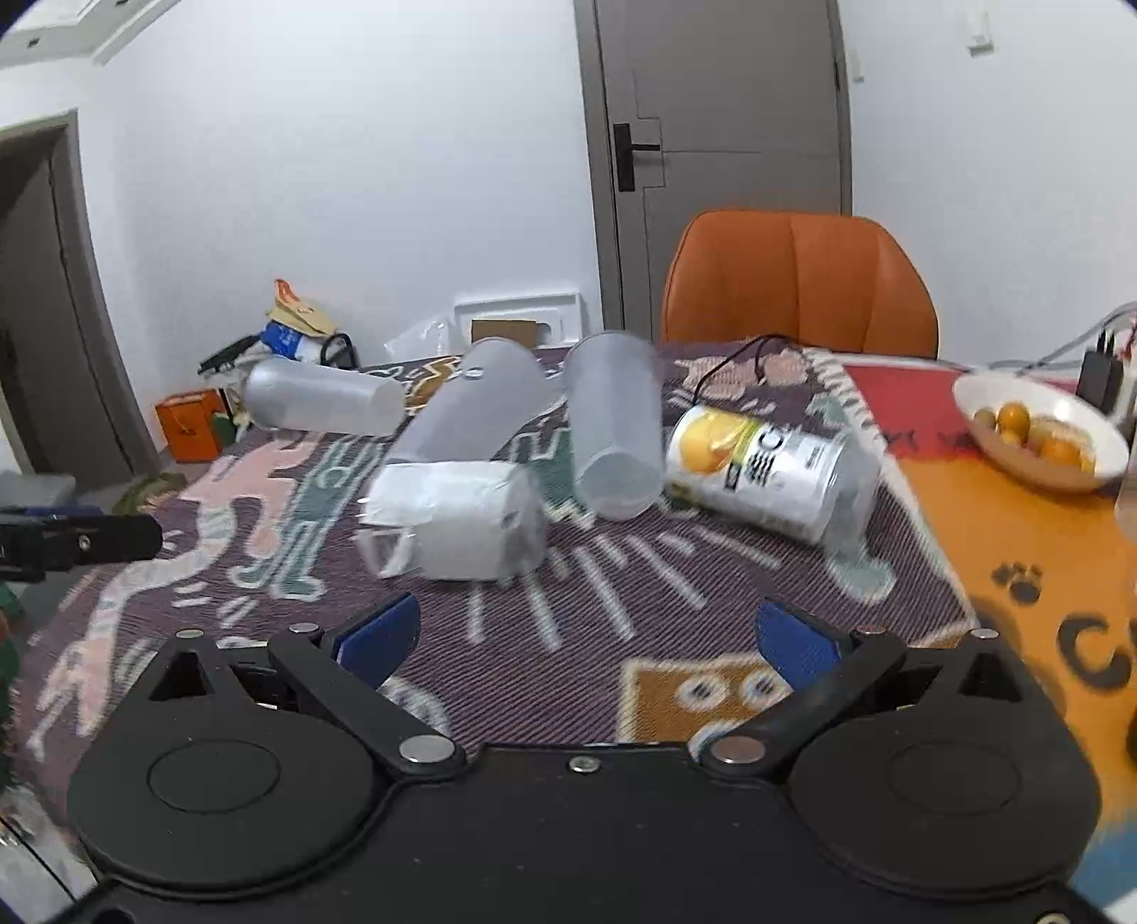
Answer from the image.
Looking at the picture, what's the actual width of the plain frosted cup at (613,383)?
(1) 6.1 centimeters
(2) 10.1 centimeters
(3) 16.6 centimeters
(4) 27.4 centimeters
1
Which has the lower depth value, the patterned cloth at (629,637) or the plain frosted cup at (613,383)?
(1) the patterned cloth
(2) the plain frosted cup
1
